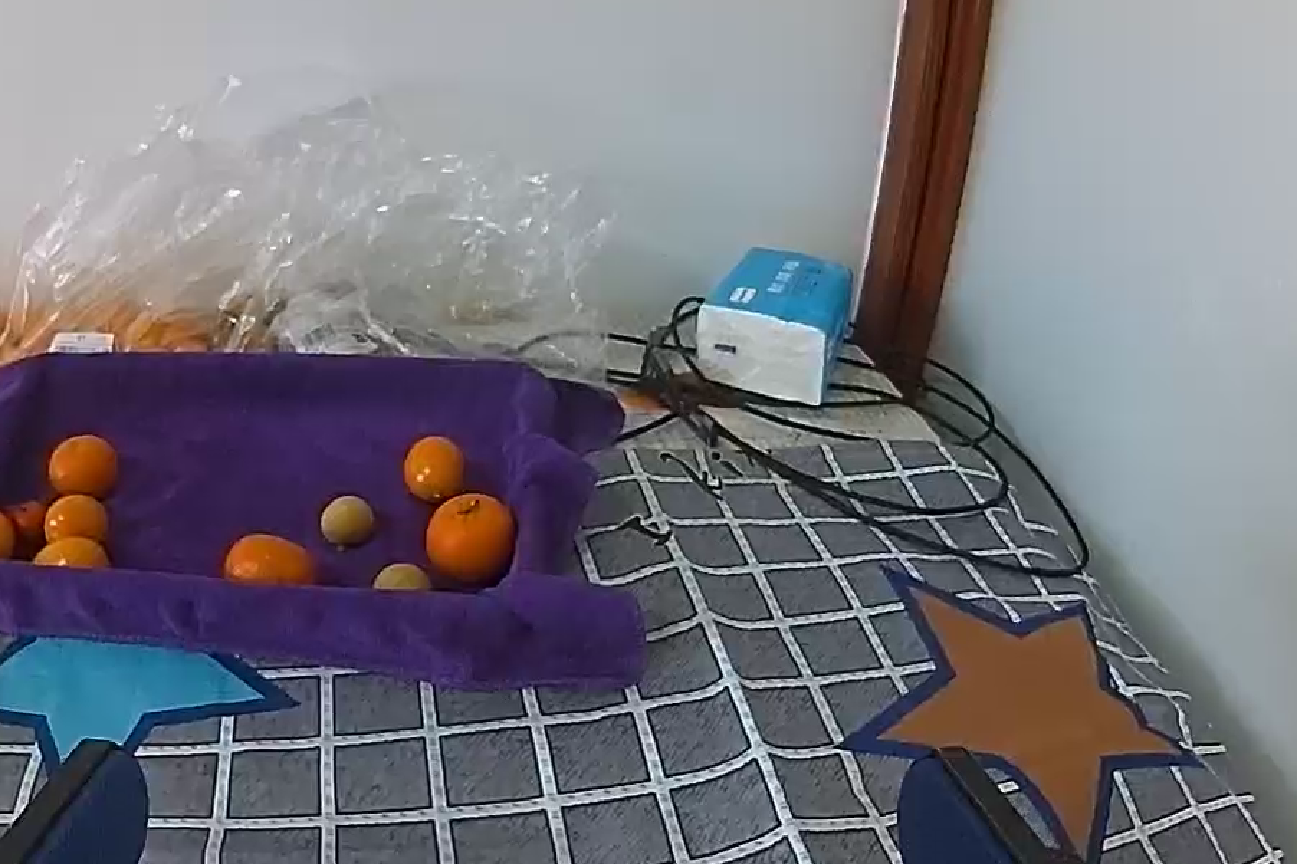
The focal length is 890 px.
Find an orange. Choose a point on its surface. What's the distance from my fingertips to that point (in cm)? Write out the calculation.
Where the fingertips would meet: pixel (530, 740), depth ≈ 12.9 cm
Orange: pixel (470, 538), depth ≈ 40.0 cm
Ahead = object depth − fingertip depth = 40.0 − 12.9 = 27.1 cm
Right of the fingertips ≈ -2.5 cm
Down from the fingertips ≈ -1.7 cm
Total distance = √(ahead² + right² + down²) = √(27.1² + (-2.5)² + (-1.7)²) = 27.3 cm
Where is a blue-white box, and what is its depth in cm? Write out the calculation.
Pixel: (774, 324)
Opposite edges: (705, 300), (840, 341)
Apparent span = √((840 − 705)² + (341 − 300)²) = 141 px
Physical span ≈ 9.2 cm
Depth = focal length × physical span ÷ apparent span = 890 × 9.2 ÷ 141 = 58.1 cm
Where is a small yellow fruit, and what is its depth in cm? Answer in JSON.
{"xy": [350, 519], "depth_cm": 42.5}
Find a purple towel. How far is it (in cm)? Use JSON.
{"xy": [230, 447], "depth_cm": 49.8}
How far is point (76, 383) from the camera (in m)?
0.514
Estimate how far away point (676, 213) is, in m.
0.665
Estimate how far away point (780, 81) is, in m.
0.615
